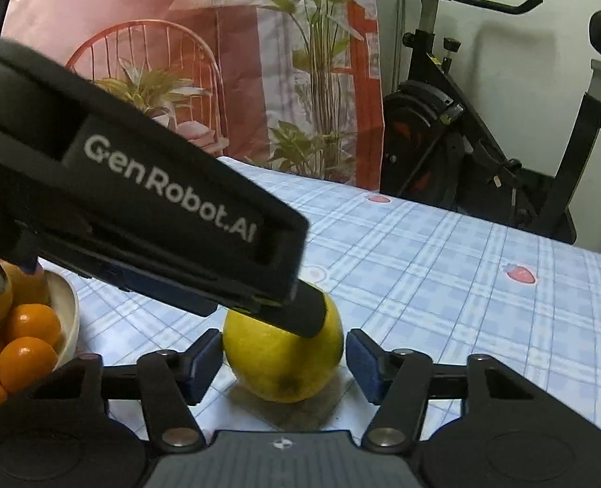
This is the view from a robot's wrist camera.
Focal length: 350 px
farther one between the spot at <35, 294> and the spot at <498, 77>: spot at <498, 77>
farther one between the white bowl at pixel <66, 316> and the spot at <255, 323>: white bowl at pixel <66, 316>
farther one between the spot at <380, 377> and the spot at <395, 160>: spot at <395, 160>
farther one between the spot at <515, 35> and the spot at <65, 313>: spot at <515, 35>
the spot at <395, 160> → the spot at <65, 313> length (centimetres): 114.5
